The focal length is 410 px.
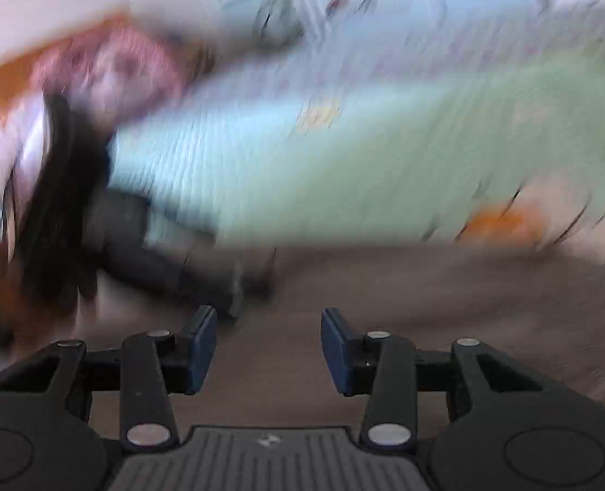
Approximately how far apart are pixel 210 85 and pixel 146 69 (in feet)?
0.883

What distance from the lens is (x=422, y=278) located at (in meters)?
0.239

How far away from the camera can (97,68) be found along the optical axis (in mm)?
1232

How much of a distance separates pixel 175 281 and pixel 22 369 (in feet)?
0.453

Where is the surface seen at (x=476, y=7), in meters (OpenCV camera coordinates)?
(0.921, -1.200, 1.710)

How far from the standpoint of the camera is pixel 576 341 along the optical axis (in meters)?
0.159

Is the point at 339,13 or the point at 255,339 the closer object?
the point at 255,339

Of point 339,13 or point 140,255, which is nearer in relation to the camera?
point 140,255

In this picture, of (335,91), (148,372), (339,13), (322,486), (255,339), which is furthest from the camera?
(339,13)

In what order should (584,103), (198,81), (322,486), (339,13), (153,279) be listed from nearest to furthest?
(322,486), (153,279), (584,103), (198,81), (339,13)

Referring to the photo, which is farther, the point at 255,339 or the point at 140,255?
the point at 255,339

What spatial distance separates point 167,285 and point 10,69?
5.989 ft

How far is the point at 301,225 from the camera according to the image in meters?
0.346

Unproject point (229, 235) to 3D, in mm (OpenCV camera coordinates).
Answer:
(-67, -9, 369)

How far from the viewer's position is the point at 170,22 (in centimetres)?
218.6

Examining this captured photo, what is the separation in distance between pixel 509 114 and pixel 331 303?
0.303 metres

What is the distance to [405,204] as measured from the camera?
0.319m

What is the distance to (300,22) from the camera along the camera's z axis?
2231 millimetres

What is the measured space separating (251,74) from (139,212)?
118.1cm

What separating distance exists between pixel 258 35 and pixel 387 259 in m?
2.582

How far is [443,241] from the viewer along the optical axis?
0.261 metres

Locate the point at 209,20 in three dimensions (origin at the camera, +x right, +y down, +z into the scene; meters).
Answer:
(-0.628, -1.564, 2.481)

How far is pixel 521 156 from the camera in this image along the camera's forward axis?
12.29 inches
